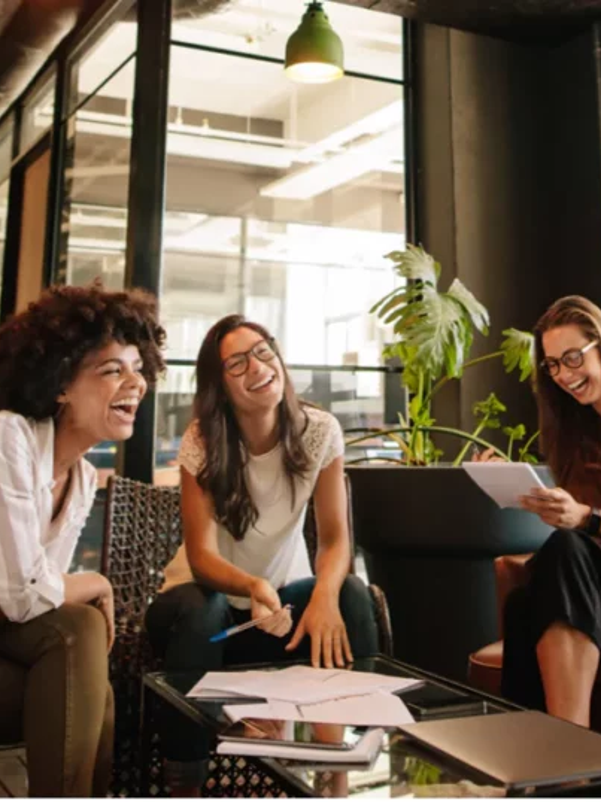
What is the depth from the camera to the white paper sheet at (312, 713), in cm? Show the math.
Opposite edges: (223, 708), (409, 710)
Physical span across the view ≈ 26.5 cm
Span in pixels = √((409 − 223)² + (710 − 708)²) = 186 px
Focal length ≈ 840 px
Depth = focal length × physical span ÷ span in pixels = 840 × 26.5 ÷ 186 = 119.7 cm
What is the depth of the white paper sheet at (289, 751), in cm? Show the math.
Opposite edges: (218, 754), (382, 743)
Physical span across the view ≈ 20.3 cm
Span in pixels = √((382 − 218)² + (754 − 743)²) = 164 px
Depth = focal length × physical span ÷ span in pixels = 840 × 20.3 ÷ 164 = 104.0 cm
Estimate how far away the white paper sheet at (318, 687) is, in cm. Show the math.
Opposite edges: (193, 686), (420, 684)
Physical span across the view ≈ 36.7 cm
Span in pixels = √((420 − 193)² + (686 − 684)²) = 227 px
Depth = focal length × physical span ÷ span in pixels = 840 × 36.7 ÷ 227 = 135.8 cm
